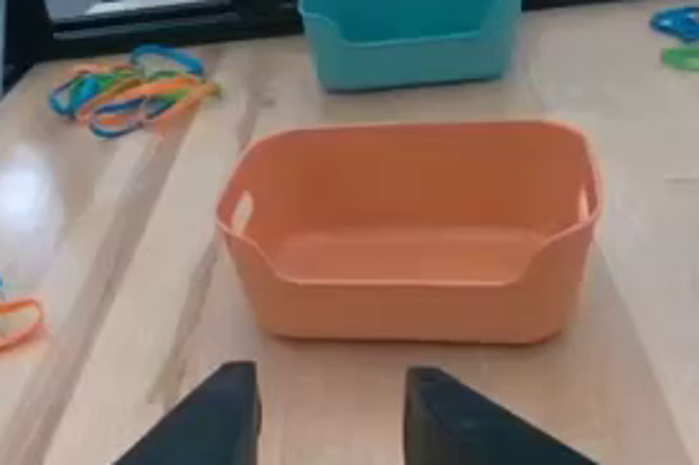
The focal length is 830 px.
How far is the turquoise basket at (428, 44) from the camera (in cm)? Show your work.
Physical size ≈ 14.1 cm
Edge pixels: (308, 35), (518, 17)
Apparent size = √((518 − 308)² + (35 − 17)²) = 211 px
Distance from the camera = focal length × physical size / apparent size = 830 × 14.1 / 211 = 55.5 cm
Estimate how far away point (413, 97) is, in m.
0.572
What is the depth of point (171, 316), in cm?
39.0
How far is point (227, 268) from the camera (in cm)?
42.1
